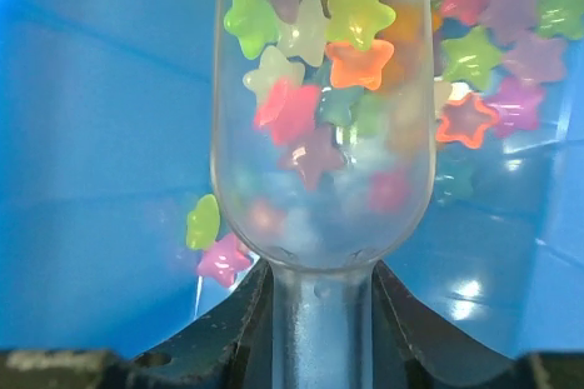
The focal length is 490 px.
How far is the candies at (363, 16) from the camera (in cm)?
13.5
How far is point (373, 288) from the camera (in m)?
0.118
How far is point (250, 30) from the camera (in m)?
0.133
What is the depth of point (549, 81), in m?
0.163
